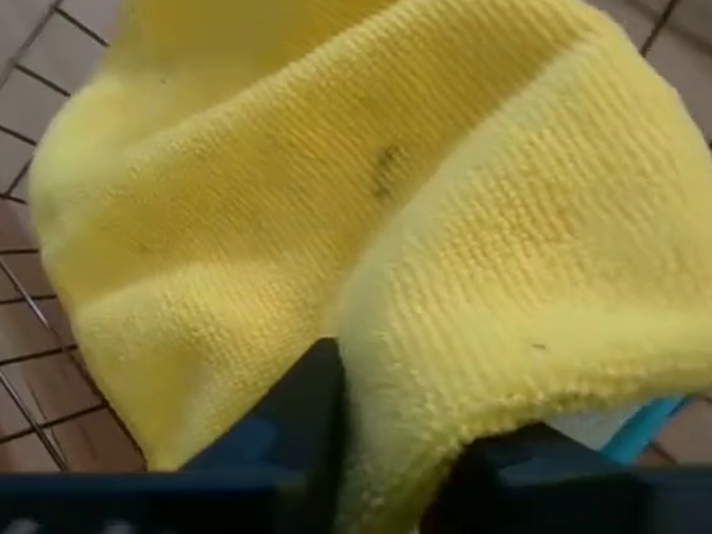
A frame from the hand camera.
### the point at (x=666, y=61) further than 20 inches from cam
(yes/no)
no

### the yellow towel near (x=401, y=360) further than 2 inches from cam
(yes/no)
yes

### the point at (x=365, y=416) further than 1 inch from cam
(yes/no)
yes

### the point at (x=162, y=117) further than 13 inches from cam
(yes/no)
no

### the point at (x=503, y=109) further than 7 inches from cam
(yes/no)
no

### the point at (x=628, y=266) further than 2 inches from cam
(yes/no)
yes

